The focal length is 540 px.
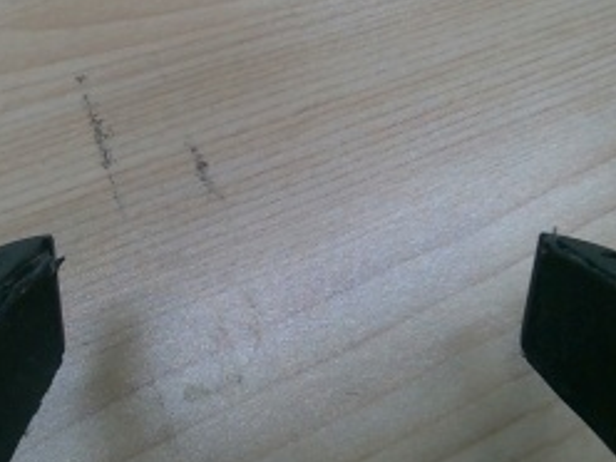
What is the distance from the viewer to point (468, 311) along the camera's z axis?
12.0cm

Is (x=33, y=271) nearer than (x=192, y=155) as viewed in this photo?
Yes

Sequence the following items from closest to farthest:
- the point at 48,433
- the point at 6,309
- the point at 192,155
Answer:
1. the point at 6,309
2. the point at 48,433
3. the point at 192,155

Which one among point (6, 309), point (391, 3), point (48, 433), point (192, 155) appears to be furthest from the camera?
point (391, 3)

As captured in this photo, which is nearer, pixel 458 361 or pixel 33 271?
pixel 33 271

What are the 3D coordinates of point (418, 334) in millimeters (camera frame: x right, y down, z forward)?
(23, 22, 118)

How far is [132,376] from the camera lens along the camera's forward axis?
109 millimetres

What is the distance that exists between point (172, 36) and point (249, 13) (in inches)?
0.87

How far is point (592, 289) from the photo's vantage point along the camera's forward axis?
8.4 centimetres

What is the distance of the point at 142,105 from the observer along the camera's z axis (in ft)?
0.437

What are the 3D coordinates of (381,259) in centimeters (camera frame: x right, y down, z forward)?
(1.6, 0.6, 12.3)

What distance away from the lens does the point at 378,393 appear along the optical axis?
0.112 metres

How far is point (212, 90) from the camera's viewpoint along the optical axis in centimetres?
13.6

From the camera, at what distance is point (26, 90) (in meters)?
0.133

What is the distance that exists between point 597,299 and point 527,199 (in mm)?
52

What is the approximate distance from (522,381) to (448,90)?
7.1 centimetres

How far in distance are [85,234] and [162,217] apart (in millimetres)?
18

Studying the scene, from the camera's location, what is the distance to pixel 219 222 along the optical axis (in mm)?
123

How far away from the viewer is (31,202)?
0.121m

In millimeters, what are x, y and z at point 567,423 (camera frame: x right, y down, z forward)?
(50, 38, 113)

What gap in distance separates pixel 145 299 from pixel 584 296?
82 mm

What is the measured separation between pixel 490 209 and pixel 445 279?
0.067ft

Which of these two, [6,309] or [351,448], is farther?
[351,448]
